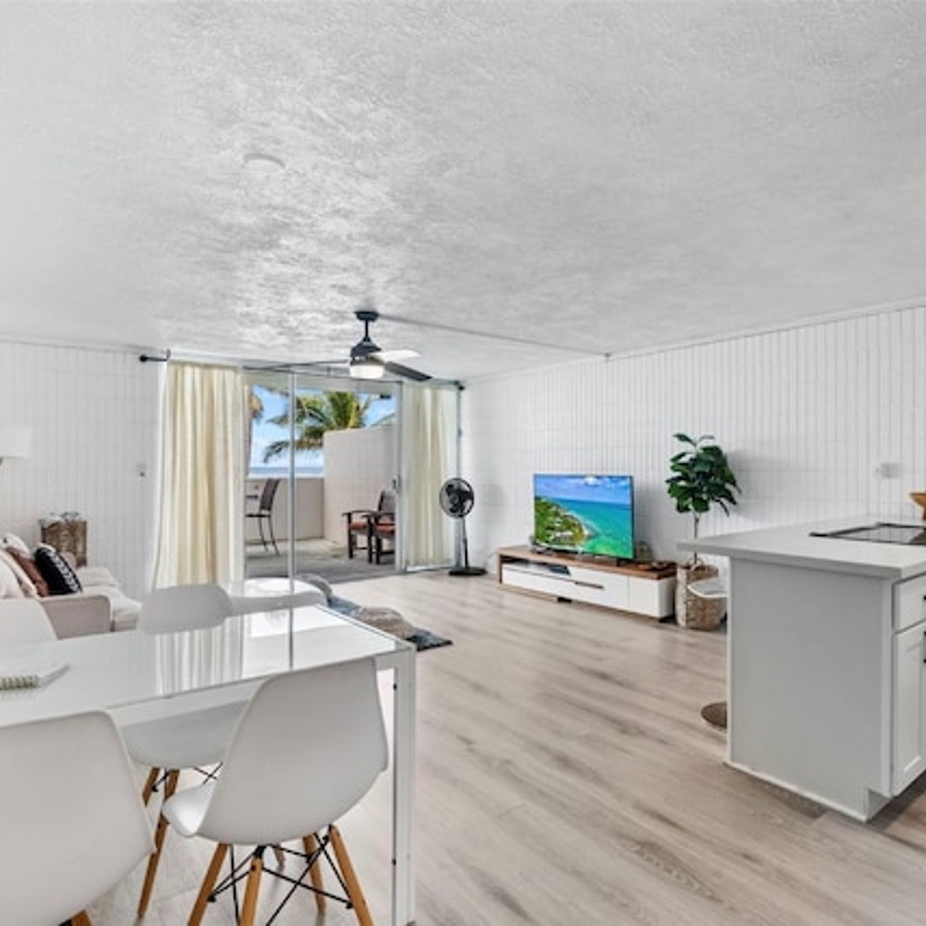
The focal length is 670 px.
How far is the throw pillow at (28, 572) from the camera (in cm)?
389.4
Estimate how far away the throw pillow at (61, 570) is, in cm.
393.8
